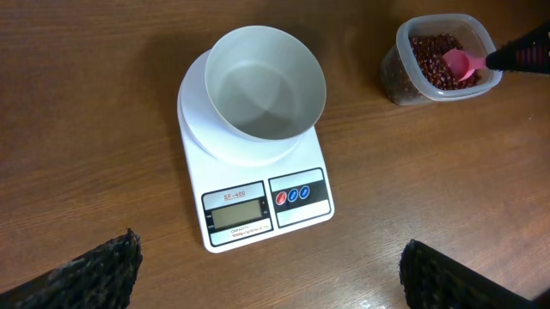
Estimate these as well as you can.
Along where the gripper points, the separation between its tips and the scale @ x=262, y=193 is 18.5 cm.
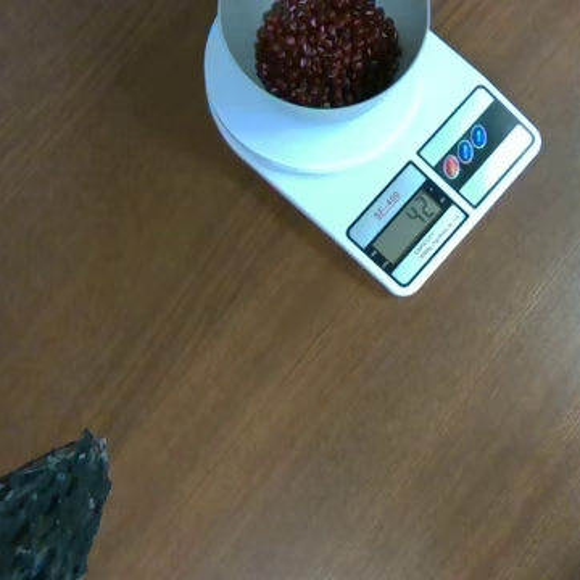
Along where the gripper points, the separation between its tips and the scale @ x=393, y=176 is 28.0 cm.
